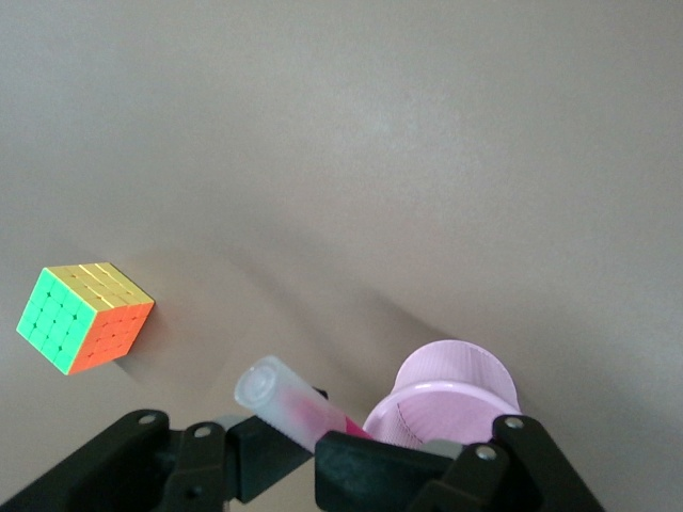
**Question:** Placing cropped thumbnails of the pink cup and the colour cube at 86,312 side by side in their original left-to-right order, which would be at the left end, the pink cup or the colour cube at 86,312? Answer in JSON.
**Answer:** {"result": "the colour cube"}

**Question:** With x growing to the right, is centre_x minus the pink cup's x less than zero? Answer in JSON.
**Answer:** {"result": "yes"}

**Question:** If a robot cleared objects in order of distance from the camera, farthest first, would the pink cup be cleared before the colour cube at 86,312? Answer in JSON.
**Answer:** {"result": "no"}

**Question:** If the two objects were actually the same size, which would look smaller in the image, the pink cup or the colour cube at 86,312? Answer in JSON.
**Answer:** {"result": "the colour cube"}

